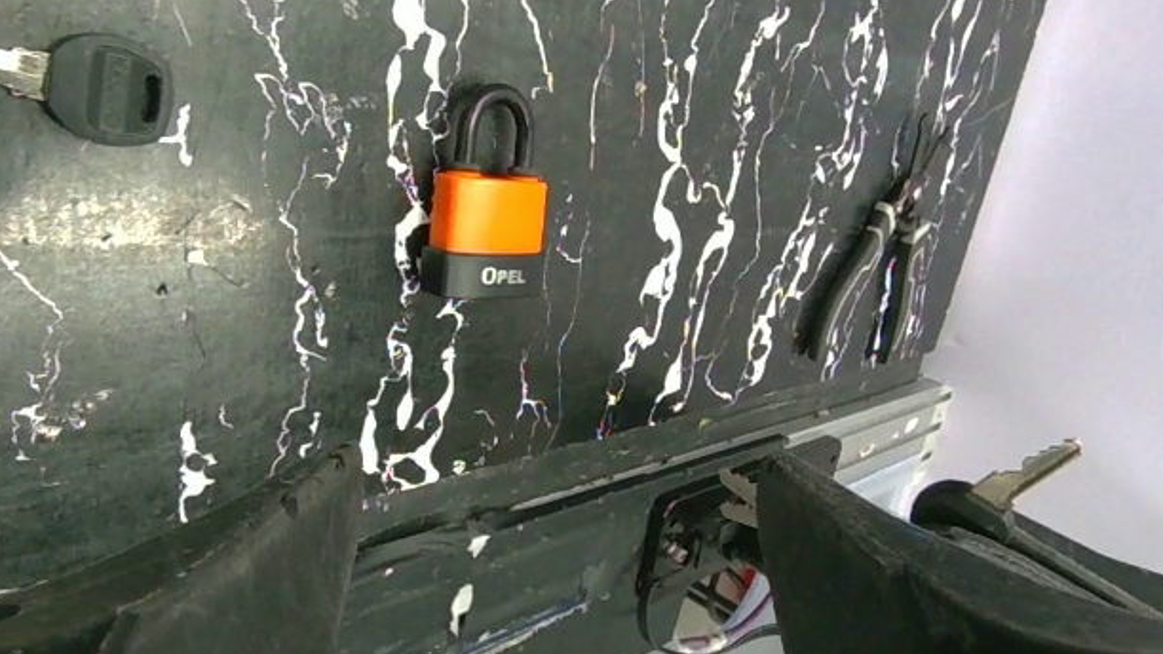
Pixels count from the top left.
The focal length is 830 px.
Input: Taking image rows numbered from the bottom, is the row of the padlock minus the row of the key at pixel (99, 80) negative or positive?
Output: negative
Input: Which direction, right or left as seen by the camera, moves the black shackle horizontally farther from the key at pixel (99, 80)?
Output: right
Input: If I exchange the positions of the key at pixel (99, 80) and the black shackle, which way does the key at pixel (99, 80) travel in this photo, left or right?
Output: right
